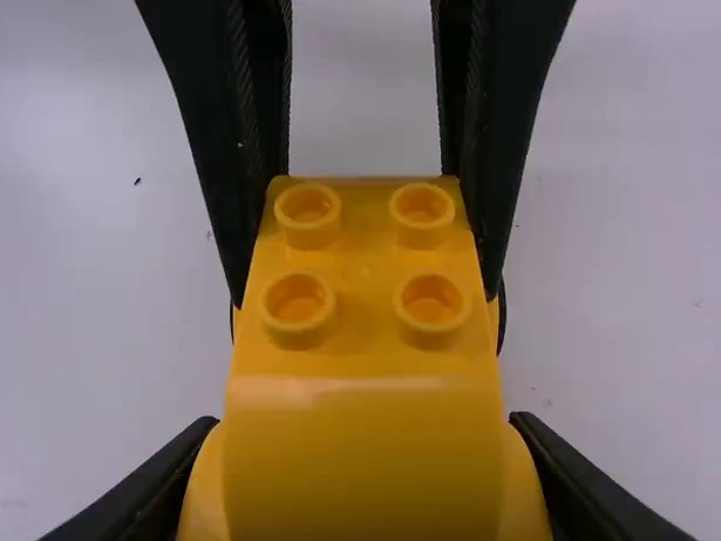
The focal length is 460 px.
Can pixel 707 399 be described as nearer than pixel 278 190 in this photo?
No

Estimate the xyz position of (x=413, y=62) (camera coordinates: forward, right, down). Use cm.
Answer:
(21.9, 2.5, -9.9)

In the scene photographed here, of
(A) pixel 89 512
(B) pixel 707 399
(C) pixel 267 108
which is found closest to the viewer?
(A) pixel 89 512

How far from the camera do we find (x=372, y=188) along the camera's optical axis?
7.8 cm

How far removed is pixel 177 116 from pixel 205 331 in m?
0.108

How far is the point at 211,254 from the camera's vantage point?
143 mm

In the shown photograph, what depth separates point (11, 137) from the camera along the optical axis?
182mm

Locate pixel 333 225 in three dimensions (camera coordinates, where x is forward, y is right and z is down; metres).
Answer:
(0.071, -0.004, -0.007)

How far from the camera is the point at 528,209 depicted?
15.5 centimetres

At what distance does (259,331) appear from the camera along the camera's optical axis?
6.3cm

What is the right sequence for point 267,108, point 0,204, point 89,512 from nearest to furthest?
point 89,512 → point 267,108 → point 0,204

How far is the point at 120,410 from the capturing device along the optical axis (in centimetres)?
11.2

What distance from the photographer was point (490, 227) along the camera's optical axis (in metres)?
0.072

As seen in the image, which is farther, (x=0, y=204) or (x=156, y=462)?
(x=0, y=204)

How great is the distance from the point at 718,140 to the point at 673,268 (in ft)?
0.264

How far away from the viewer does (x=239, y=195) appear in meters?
0.068

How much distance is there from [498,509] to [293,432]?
2.8cm

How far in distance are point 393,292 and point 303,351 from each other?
0.050 feet

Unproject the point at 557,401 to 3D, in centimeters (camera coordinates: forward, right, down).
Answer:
(11.2, 4.9, 3.2)

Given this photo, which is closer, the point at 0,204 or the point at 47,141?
the point at 0,204

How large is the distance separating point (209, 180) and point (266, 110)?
0.030 meters

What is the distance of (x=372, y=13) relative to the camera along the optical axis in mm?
254

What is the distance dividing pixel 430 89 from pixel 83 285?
0.156 m
